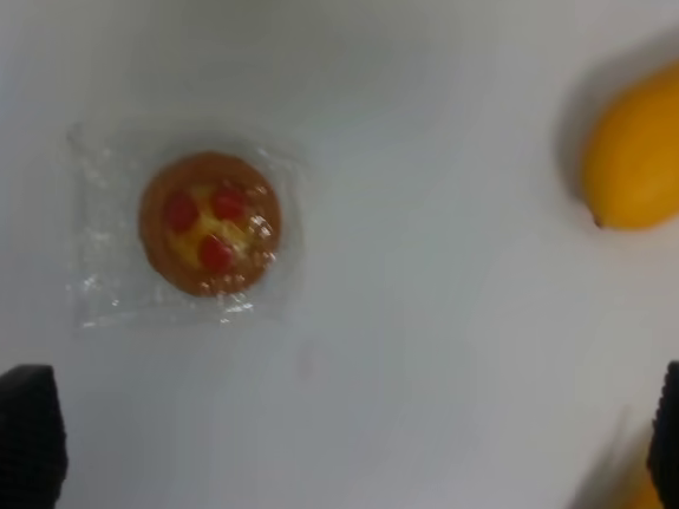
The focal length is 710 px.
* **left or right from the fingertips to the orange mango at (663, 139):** right
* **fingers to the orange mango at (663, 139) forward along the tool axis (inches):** 8
